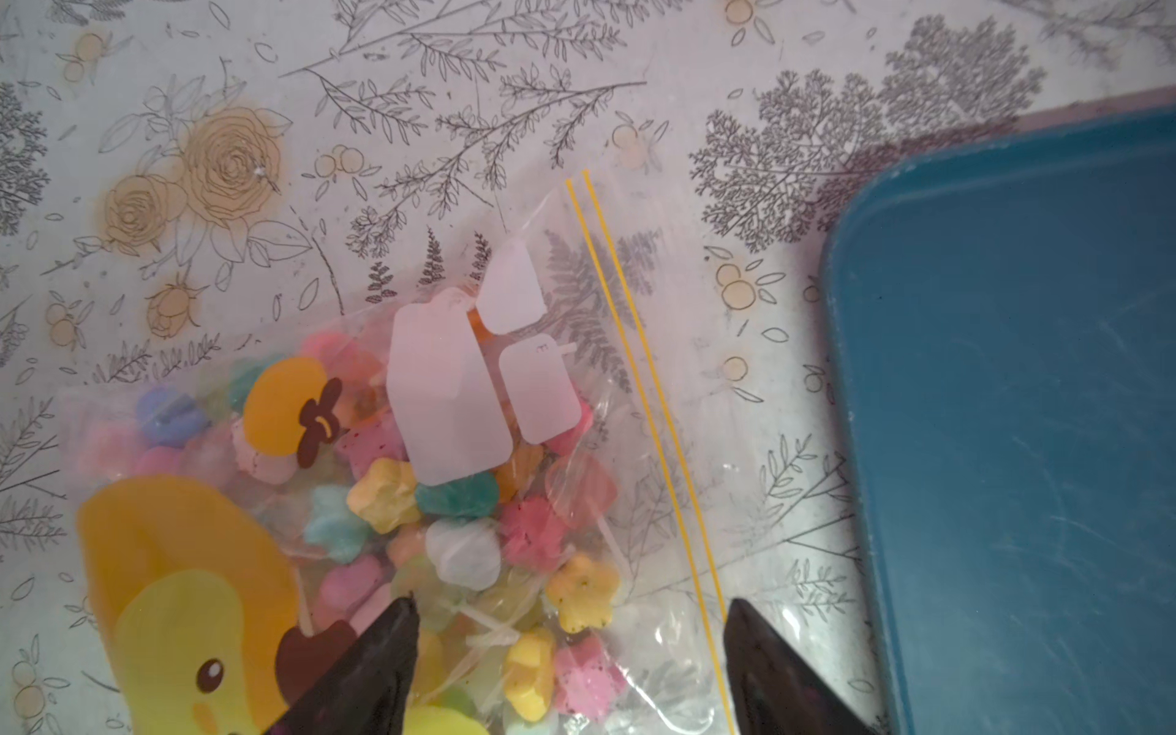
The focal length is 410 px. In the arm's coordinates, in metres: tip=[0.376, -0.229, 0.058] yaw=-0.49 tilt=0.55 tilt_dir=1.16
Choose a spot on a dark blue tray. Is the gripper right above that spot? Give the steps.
Dark blue tray: at (998, 277)
Where the gripper would land: (580, 554)
Offset right in the picture ≈ 0.133 m
Offset up in the picture ≈ 0.082 m
Picture right, in the arm's axes = (cos(yaw), sin(yaw)) = (cos(-0.49), sin(-0.49)) = (0.882, -0.471)
Picture up, in the arm's axes = (-sin(yaw), cos(yaw)) = (0.471, 0.882)
Move = offset right × picture right + offset up × picture up = 0.133 × (0.882, -0.471) + 0.082 × (0.471, 0.882) = (0.156, 0.010) m
Target = tip + move = (0.376, -0.229) + (0.156, 0.010) = (0.532, -0.219) m
Length of the move = √(0.156² + 0.010²) = 0.156 m
Lined up (within 0.02 m)? 0.156 ≥ 0.02, so no
